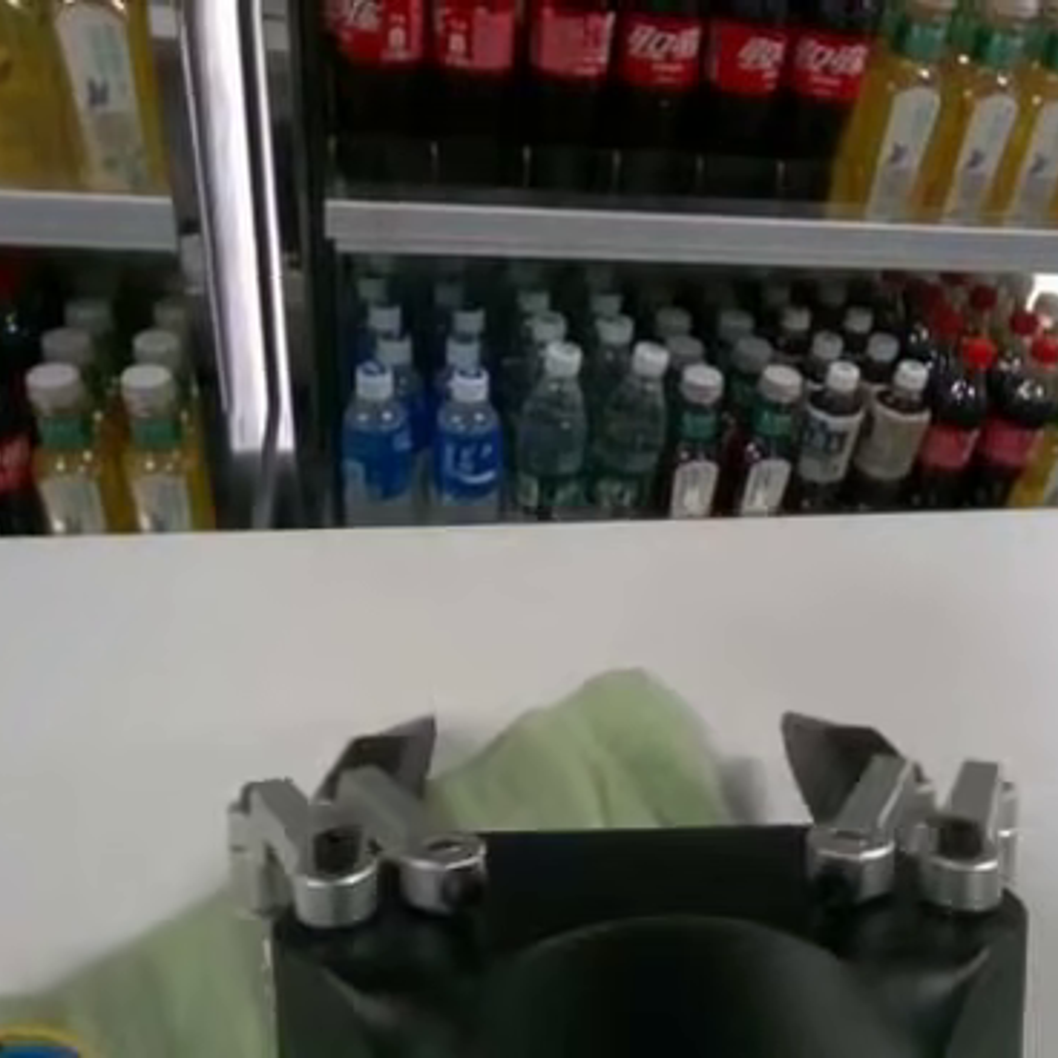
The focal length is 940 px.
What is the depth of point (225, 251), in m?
0.625
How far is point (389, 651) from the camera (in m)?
0.242
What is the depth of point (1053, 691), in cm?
26.2
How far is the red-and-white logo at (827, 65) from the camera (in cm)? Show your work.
Real span: about 6.0 cm
Endpoints: (792, 60), (863, 72)
Span in pixels = sqrt((863 - 792)^2 + (72 - 60)^2) = 72 px
Distance from the camera = focal length * real span / span in pixels = 940 * 6.0 / 72 = 78.3 cm
